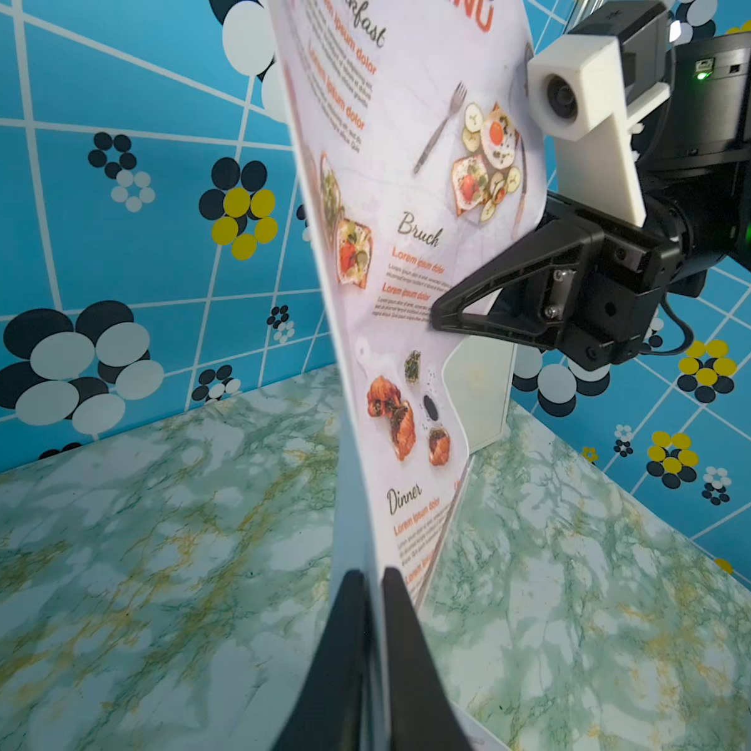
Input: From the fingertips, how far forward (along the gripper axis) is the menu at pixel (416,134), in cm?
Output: 13.2 cm
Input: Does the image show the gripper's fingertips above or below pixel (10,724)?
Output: above
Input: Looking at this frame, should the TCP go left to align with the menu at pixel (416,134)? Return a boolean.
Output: false
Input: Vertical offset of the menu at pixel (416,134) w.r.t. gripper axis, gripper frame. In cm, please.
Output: up 8.5 cm
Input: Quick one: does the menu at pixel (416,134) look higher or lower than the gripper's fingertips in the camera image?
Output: higher
